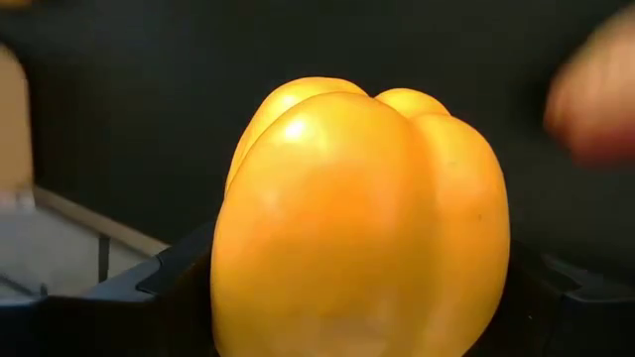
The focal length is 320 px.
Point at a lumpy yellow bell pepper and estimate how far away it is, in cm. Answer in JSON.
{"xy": [362, 218], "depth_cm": 5.7}
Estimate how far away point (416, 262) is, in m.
0.061
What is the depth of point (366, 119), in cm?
6.1
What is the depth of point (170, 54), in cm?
32.8
